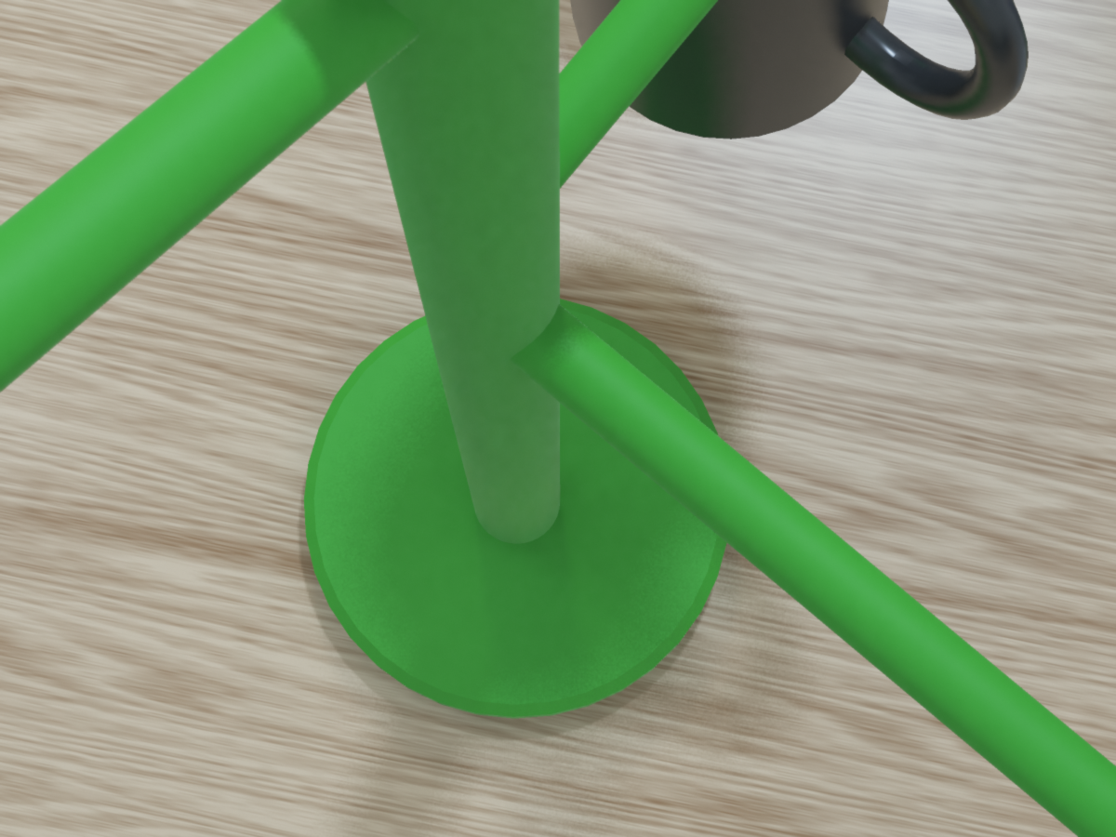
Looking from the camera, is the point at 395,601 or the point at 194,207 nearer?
the point at 194,207

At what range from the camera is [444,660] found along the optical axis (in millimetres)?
636

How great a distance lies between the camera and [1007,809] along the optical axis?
0.64m

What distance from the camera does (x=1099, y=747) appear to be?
0.65m

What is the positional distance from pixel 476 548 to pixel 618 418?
0.25 m

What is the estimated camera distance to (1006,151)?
0.67 meters

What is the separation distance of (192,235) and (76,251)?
1.518 ft

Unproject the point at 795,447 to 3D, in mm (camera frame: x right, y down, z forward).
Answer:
(64, 8, 659)

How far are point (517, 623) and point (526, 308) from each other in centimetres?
27.6

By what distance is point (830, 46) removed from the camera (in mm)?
496

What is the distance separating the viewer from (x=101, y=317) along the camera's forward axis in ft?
2.19

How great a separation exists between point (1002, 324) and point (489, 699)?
17.4 centimetres

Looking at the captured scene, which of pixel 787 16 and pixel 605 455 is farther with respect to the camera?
pixel 605 455

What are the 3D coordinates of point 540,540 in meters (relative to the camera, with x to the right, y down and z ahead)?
(-0.005, 0.032, 0.641)

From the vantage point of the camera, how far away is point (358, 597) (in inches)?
25.14

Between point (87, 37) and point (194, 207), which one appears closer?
point (194, 207)

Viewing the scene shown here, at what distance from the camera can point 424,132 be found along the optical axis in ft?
0.90

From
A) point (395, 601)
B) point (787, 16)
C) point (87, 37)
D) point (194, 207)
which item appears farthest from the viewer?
point (87, 37)

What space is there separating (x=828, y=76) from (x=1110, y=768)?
18.5cm

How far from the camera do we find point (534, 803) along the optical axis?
643 mm

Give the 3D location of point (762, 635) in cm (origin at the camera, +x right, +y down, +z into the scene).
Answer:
(5.5, 5.8, 65.1)

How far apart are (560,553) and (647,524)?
0.02 metres

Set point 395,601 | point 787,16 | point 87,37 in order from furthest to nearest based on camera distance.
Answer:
point 87,37, point 395,601, point 787,16
